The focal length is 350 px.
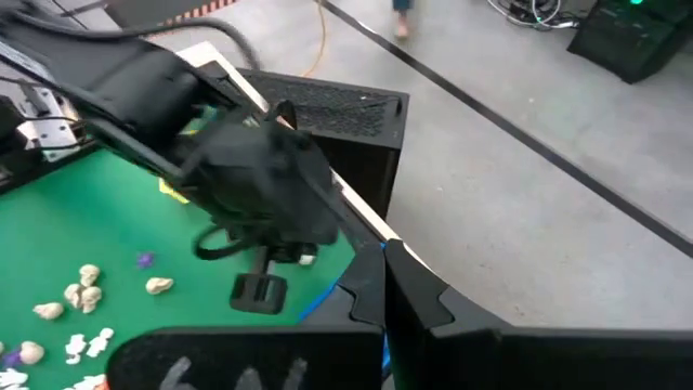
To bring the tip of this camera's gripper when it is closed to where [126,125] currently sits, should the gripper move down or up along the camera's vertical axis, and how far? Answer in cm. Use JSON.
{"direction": "up", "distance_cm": 6.6}

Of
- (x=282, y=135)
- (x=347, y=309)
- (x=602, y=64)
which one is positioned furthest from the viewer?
(x=602, y=64)

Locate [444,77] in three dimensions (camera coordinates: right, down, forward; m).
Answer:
(0.525, -0.665, 1.955)

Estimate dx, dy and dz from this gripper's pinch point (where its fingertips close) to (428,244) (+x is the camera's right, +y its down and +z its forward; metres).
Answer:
(0.295, 0.169, 1.272)

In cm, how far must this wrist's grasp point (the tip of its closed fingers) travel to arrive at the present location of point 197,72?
22.8

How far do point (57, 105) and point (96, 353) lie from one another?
0.468 meters

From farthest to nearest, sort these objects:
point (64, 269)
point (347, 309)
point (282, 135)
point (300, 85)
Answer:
point (300, 85), point (64, 269), point (282, 135), point (347, 309)

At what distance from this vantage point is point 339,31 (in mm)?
2183

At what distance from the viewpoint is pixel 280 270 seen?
1.701 feet

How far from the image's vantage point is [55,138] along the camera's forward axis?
1.971 ft

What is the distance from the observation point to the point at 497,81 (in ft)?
6.386

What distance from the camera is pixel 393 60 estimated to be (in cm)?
204.1

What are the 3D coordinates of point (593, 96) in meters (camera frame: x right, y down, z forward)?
(1.326, -0.542, 1.892)

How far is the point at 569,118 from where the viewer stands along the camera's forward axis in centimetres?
178.8

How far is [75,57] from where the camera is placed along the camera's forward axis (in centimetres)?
24.1

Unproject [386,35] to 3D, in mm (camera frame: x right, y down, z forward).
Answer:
(221, -1004, 2175)

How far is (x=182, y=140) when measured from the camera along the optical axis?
25.5 centimetres

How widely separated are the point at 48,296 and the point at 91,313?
7.1 centimetres

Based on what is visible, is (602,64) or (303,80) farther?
(602,64)

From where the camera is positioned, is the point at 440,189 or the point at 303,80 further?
the point at 440,189

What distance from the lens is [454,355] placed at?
50 mm

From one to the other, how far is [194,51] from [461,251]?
3.671 ft

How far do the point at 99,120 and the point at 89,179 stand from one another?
1.479ft

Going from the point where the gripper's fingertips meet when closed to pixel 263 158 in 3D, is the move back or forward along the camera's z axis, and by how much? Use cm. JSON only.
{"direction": "forward", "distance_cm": 12.9}

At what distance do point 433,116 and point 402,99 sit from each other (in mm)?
776

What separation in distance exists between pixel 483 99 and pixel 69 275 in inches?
73.54
